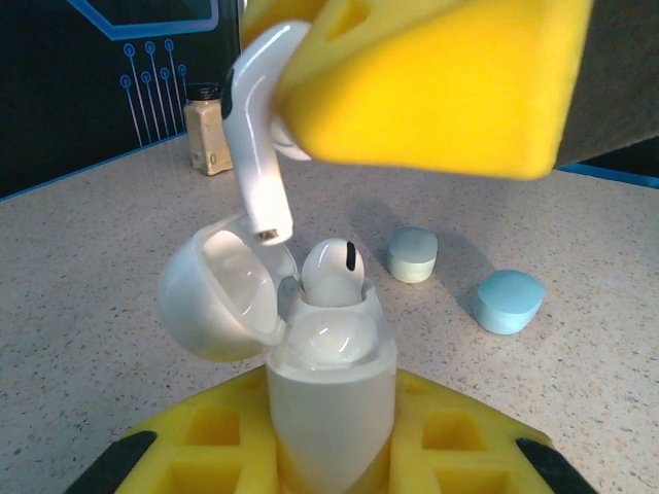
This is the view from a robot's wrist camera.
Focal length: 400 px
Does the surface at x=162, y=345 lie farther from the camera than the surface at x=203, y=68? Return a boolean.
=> false
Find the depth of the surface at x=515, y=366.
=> around 10.4 inches
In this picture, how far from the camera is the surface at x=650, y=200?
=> around 19.3 inches
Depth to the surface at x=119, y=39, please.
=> around 21.6 inches
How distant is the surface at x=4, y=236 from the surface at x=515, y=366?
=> around 18.0 inches
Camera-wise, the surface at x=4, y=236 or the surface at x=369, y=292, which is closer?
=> the surface at x=369, y=292
